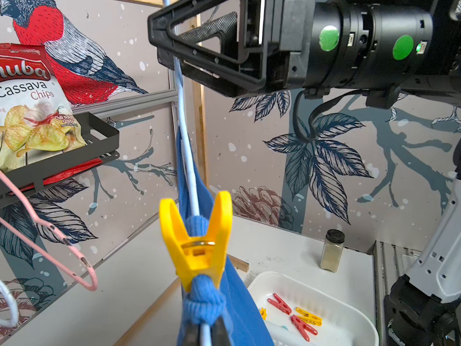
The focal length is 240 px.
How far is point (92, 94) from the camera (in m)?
0.654
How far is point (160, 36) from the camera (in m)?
0.145
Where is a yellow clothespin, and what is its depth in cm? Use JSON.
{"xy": [311, 318], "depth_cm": 52.7}
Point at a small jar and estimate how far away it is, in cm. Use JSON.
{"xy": [334, 240], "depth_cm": 61.3}
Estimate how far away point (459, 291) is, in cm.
37.3
